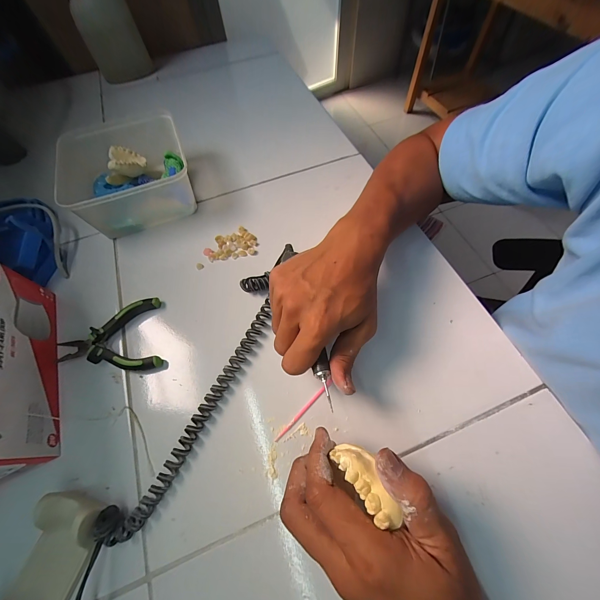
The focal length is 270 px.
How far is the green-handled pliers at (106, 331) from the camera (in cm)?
31.1
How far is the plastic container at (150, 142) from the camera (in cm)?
40.7
